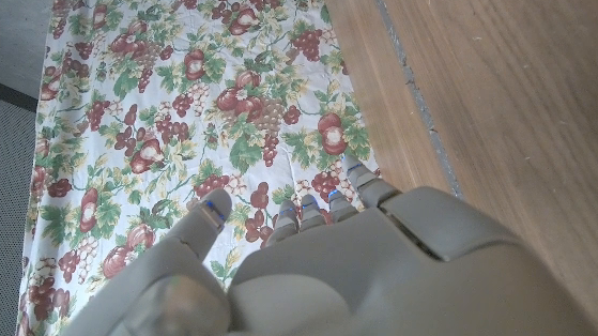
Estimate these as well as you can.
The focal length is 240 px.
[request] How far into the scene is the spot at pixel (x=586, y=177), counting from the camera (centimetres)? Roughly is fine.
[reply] ~12 centimetres
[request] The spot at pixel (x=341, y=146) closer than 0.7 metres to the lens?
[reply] yes
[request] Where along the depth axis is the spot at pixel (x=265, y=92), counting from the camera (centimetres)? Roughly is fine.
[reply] ~59 centimetres
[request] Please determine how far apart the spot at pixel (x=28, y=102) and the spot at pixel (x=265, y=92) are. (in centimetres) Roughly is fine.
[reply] ~140 centimetres
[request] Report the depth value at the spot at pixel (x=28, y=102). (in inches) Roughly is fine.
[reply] ~48 inches
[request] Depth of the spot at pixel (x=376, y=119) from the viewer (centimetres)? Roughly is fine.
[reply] ~44 centimetres
